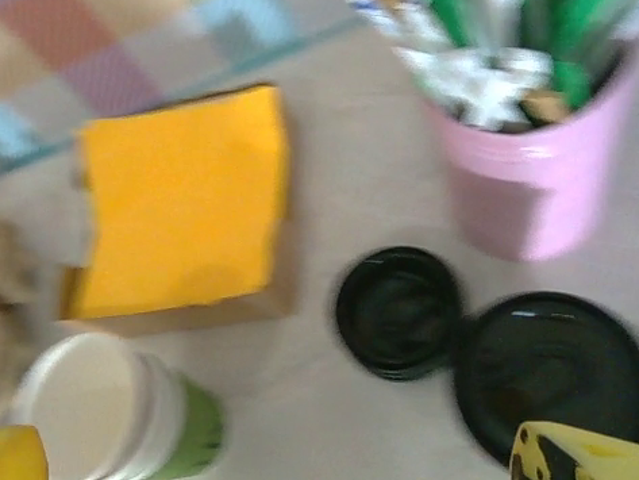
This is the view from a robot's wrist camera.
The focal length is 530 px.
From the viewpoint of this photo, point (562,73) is 22 cm away.
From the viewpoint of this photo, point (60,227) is 57 cm away.
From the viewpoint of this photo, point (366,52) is 53 cm away.
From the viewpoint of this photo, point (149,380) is 30 cm away.
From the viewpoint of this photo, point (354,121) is 50 cm away.
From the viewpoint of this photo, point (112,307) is 45 cm away.
